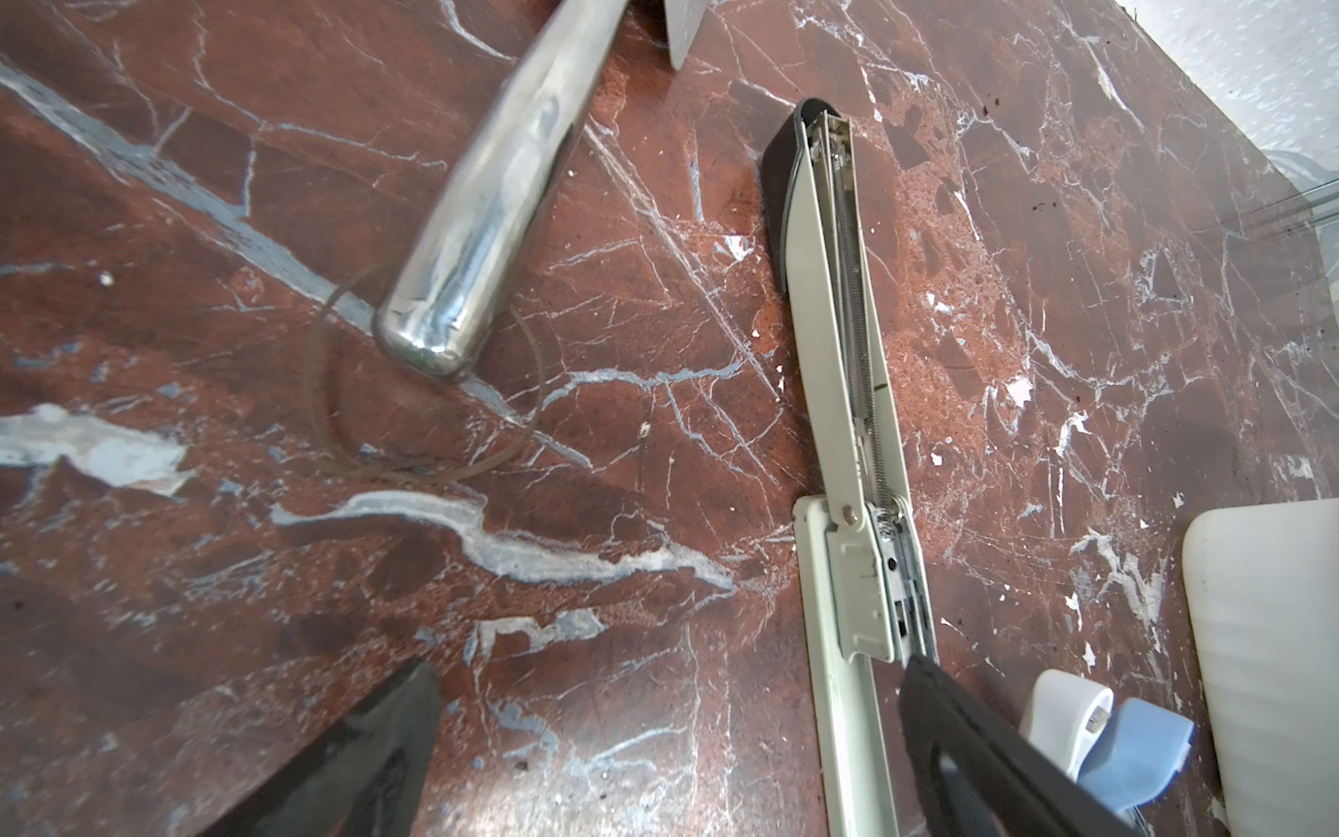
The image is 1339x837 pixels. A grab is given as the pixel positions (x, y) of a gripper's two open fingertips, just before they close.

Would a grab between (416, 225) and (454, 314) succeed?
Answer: No

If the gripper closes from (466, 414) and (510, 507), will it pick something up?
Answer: Yes

